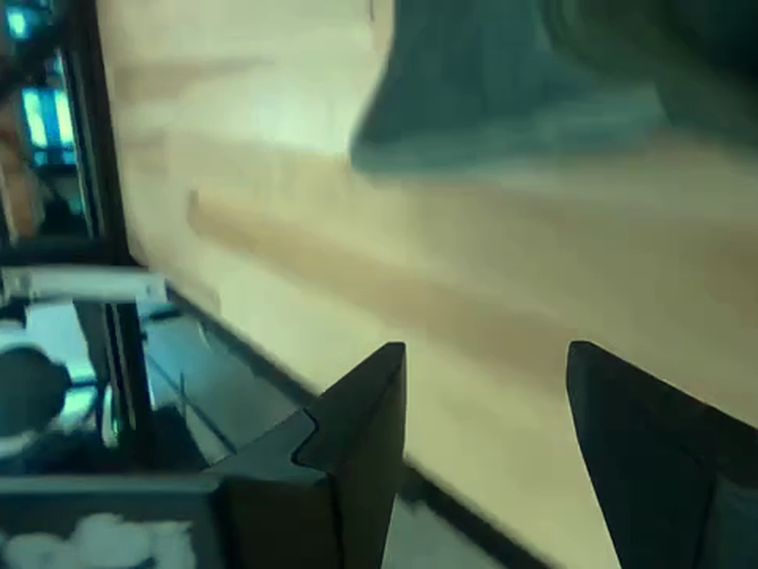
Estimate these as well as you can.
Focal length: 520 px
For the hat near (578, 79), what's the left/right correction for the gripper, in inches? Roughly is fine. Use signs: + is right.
1
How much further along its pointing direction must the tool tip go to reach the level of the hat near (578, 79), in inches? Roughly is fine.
3
